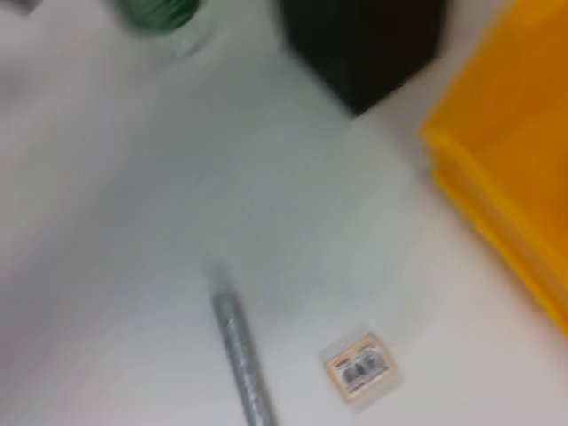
Checking: how far is the spot at (362, 325) from the spot at (435, 127)?
1. 6.9 centimeters
2. 11.2 centimeters
Answer: 2
Checking: how far is the spot at (258, 306) from the spot at (26, 320)?
1. 6.6 centimeters
2. 13.5 centimeters
Answer: 2
Checking: how far is the spot at (297, 144) from the spot at (382, 141)?
1. 5.1 centimeters
2. 10.4 centimeters
Answer: 1
The spot at (435, 127) is how far from the camera?
1. 43.6 centimeters
2. 25.6 centimeters
3. 74.3 centimeters
4. 126.4 centimeters
Answer: 2
Tell me the distance from the camera to the spot at (26, 320).
1. 14.5 centimeters
2. 31.2 centimeters
3. 67.2 centimeters
4. 145.0 centimeters
Answer: 2
